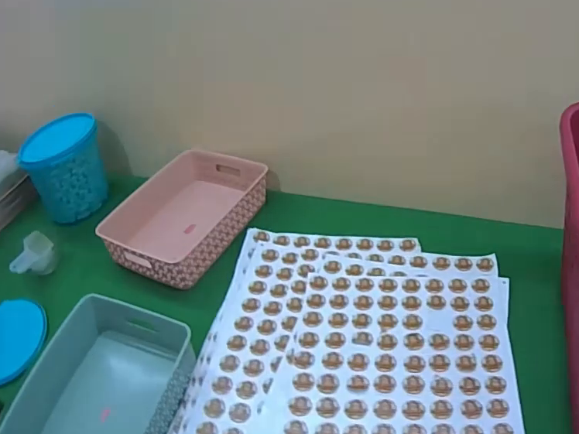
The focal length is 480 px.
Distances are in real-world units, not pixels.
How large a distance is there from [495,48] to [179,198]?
2.172 feet

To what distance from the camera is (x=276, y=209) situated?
3.199 ft

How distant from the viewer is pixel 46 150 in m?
0.98

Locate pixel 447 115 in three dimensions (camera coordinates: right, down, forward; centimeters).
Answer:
(24.6, -16.4, 71.6)

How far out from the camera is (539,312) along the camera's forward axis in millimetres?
662

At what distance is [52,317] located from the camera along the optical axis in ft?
2.69

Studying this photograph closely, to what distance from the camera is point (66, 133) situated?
39.38 inches

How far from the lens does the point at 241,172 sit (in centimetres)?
101.3

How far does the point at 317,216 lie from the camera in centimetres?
93.9

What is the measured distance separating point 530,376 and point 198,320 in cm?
52.0

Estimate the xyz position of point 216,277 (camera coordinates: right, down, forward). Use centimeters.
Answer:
(-13.1, 10.4, 82.7)

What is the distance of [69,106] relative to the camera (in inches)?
55.73

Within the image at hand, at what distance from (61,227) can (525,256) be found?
1021mm

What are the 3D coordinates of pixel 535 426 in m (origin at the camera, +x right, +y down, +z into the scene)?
(0.312, 0.282, 0.523)

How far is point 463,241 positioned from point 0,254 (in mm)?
1070

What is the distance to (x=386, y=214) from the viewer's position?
0.90 meters
